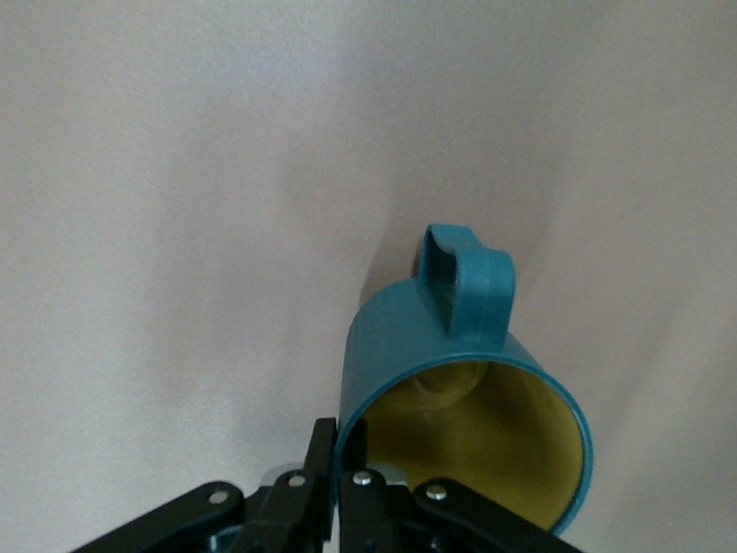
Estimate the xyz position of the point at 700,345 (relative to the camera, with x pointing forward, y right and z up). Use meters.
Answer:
(0.244, 0.182, -0.037)

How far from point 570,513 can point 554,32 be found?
0.626 ft

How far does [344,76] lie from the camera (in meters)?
0.191

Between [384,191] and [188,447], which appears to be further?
[188,447]

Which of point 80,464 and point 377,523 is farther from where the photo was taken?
point 80,464

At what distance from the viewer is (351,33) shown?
0.186 meters

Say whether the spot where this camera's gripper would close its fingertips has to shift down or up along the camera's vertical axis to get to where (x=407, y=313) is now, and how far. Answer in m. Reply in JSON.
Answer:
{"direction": "up", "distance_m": 0.046}

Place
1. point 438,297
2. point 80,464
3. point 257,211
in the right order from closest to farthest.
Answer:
point 438,297, point 257,211, point 80,464

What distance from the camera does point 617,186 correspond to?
21.5 cm

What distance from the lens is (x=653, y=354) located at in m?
0.244

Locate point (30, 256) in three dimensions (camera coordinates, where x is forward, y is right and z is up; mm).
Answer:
(198, -153, 10)

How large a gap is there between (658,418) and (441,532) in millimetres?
218

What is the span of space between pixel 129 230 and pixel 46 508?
0.546 feet

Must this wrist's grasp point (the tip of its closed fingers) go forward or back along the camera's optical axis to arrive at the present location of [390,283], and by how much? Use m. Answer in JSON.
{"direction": "forward", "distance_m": 0.049}

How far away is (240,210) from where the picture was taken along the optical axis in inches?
7.96

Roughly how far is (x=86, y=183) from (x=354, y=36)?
0.130 meters

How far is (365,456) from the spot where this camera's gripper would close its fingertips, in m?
0.033

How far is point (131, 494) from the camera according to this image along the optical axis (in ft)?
0.795

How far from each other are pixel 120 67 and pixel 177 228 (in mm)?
68

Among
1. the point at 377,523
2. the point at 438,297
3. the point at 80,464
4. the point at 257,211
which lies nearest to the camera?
the point at 377,523

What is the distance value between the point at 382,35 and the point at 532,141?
0.271 feet

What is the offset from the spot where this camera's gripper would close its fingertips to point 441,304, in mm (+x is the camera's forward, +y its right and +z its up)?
(6, 38, 50)

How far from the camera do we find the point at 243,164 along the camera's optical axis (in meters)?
0.197

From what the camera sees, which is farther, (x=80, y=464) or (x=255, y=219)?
(x=80, y=464)

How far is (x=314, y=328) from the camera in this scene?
0.727ft

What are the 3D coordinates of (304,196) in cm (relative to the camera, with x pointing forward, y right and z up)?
(20.5, -3.1, 3.8)

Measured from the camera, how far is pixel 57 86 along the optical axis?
177 millimetres
